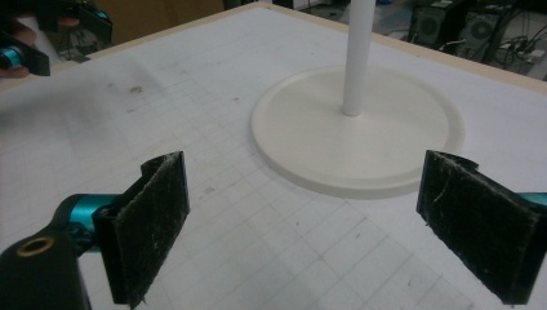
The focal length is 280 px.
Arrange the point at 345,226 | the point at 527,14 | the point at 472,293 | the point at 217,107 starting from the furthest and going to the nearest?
1. the point at 527,14
2. the point at 217,107
3. the point at 345,226
4. the point at 472,293

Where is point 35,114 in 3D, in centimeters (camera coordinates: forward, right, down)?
(37.4, -32.0, -5.4)

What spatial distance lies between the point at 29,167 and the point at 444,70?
0.495 meters

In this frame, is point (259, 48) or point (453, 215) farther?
point (259, 48)

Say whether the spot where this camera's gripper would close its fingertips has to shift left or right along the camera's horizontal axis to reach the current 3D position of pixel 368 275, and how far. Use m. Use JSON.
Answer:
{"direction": "right", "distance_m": 0.052}

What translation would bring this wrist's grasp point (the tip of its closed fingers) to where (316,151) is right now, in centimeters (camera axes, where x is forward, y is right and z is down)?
(14.1, 3.0, -0.9)

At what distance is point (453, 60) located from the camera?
380 mm

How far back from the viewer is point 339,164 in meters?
0.238

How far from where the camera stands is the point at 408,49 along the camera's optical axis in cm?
41.1

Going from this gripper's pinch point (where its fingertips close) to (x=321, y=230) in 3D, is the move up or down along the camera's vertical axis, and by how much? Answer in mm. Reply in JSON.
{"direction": "down", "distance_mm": 50}

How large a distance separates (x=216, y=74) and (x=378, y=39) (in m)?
0.263

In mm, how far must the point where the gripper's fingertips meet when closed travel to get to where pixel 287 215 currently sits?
115

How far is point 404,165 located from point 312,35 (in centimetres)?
33.1

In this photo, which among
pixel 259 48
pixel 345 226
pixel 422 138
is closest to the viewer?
pixel 345 226

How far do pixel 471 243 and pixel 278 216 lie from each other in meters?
0.156

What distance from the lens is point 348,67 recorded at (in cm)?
25.4

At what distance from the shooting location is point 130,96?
385mm

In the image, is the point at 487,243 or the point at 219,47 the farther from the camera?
the point at 219,47

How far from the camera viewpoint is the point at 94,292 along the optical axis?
189mm

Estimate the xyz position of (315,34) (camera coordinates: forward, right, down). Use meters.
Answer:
(0.483, 0.072, -0.207)

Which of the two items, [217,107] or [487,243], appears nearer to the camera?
[487,243]

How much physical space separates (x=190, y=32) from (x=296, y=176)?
17.52 inches

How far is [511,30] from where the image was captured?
177.3 centimetres

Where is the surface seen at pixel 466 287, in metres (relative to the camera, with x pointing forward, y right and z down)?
(0.169, 0.117, 0.081)

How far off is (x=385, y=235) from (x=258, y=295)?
3.80 inches

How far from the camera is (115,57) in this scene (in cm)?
49.4

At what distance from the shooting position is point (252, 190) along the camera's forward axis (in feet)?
0.793
